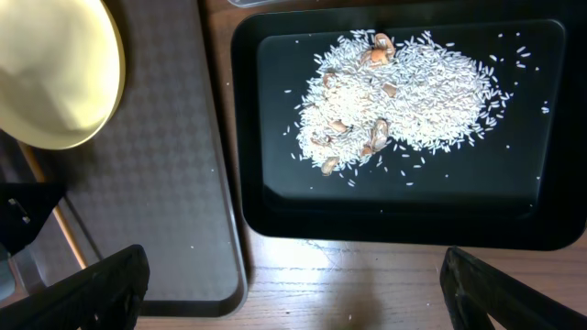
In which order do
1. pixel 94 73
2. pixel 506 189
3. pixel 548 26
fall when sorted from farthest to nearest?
1. pixel 94 73
2. pixel 506 189
3. pixel 548 26

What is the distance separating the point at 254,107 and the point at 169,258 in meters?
0.204

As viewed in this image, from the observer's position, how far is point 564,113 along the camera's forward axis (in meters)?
0.235

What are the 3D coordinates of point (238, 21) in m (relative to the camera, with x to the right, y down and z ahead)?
(-0.048, -0.129, 0.268)

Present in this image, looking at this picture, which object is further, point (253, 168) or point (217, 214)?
point (217, 214)

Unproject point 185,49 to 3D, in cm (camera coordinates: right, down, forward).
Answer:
(-9.9, -10.8, 28.0)

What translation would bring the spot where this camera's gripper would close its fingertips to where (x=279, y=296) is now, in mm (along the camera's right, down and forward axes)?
(-13, 113, 236)

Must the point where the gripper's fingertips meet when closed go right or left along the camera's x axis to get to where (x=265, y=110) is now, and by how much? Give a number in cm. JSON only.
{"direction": "left", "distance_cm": 2.4}

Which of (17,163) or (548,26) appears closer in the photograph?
(548,26)

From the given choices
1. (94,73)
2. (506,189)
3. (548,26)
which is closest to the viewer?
(548,26)

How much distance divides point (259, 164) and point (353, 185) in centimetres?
9.3

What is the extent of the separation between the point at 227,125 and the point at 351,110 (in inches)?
4.73

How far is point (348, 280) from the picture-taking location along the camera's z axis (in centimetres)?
31.2

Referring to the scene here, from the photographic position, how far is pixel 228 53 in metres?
0.278

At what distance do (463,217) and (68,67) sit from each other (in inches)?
16.36

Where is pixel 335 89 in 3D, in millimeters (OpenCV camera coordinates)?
(39, -66, 263)

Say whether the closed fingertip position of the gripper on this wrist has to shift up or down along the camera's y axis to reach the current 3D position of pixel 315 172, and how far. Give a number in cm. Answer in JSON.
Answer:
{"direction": "up", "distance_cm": 2.6}

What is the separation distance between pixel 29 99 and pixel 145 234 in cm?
19.2

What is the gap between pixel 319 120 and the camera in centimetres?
27.3

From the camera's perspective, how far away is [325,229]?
284 mm

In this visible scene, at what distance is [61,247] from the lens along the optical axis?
366 mm

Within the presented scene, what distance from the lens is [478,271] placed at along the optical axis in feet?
0.253

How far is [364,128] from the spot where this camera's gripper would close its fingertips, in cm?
19.5

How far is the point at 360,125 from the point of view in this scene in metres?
0.266

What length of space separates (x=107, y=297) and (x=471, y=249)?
0.304 meters

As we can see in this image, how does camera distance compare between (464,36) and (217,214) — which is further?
(217,214)

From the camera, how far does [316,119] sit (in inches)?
10.74
